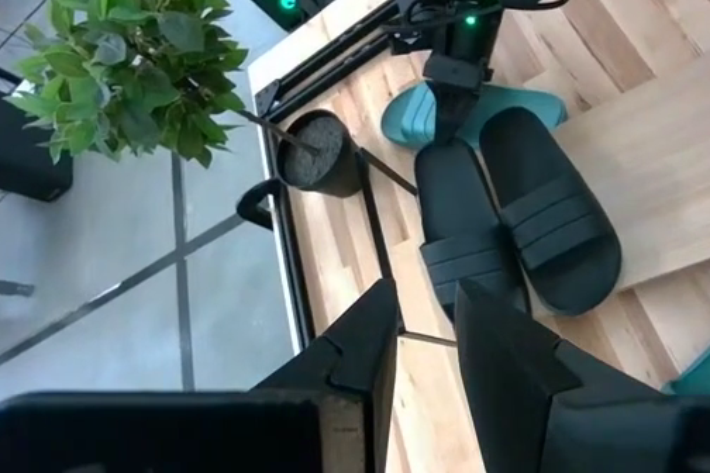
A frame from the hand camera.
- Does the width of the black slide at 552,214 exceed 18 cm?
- No.
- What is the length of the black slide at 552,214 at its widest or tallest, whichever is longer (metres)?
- About 0.239 m.
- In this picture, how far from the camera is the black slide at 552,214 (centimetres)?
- About 44.7 cm.
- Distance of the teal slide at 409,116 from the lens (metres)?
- About 0.641 m.
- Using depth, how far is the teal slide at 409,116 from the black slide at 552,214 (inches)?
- About 10.8 in.
